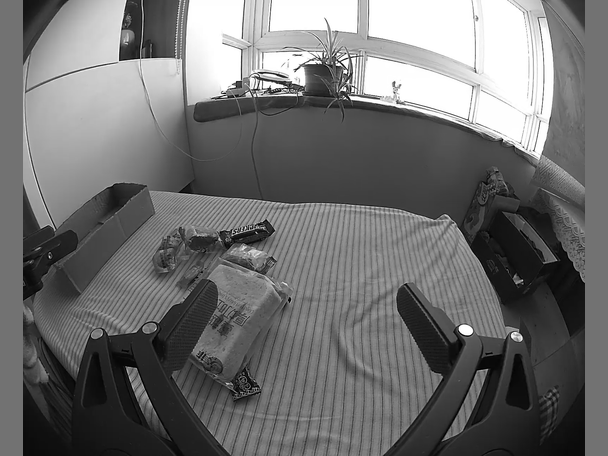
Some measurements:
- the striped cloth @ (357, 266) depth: 28.7 cm
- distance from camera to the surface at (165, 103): 54.3 cm
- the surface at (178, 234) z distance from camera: 31.8 cm
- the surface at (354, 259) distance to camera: 29.8 cm
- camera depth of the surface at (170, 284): 24.4 cm
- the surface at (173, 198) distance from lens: 42.9 cm
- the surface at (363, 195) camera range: 75.3 cm
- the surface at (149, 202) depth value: 35.6 cm
